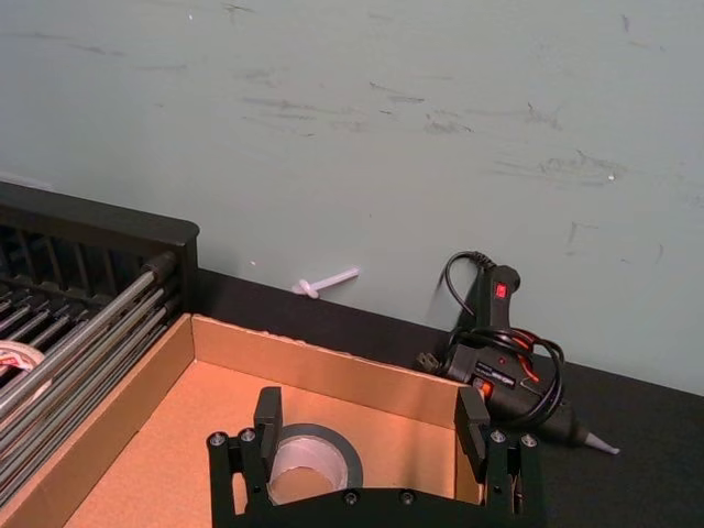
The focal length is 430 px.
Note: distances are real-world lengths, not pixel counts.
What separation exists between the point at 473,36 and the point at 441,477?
0.893ft

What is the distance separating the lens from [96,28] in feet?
1.089

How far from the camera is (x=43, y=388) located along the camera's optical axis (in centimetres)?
20.0

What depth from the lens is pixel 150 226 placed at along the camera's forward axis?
29.1cm

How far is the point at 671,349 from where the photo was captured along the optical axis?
0.342m

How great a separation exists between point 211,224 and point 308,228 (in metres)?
0.094

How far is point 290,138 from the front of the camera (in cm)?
33.5

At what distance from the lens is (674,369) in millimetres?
349

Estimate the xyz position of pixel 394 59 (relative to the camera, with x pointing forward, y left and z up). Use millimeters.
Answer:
(289, -27, 141)

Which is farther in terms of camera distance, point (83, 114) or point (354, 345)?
point (83, 114)

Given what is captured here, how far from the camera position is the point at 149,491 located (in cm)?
22.6

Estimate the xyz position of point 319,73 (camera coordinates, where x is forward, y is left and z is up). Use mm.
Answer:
(306, 25, 140)

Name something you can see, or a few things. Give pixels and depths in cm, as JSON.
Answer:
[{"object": "glue gun", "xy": [501, 356], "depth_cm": 29.0}, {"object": "silver tape", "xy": [307, 463], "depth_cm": 24.6}]

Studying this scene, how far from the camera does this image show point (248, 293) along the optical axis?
1.273 feet

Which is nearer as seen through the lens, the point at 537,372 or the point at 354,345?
the point at 537,372

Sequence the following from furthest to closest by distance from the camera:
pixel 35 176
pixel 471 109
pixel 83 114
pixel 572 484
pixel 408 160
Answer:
pixel 35 176 → pixel 83 114 → pixel 408 160 → pixel 471 109 → pixel 572 484

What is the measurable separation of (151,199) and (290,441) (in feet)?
0.901
